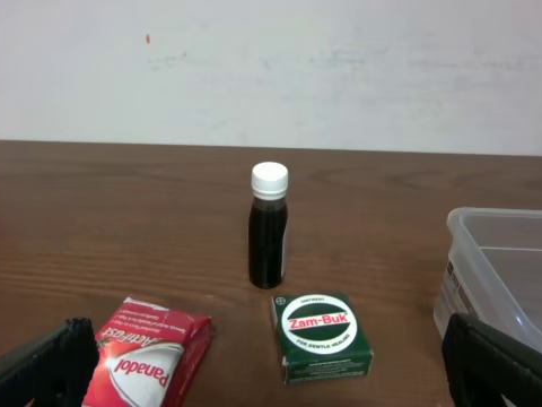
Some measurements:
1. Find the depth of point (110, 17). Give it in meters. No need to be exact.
0.53
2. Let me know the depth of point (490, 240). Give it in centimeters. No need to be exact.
28
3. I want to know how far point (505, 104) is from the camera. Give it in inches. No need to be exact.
22
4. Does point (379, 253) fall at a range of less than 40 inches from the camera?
Yes.
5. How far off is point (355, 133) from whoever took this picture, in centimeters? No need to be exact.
60
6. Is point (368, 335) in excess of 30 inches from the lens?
No.
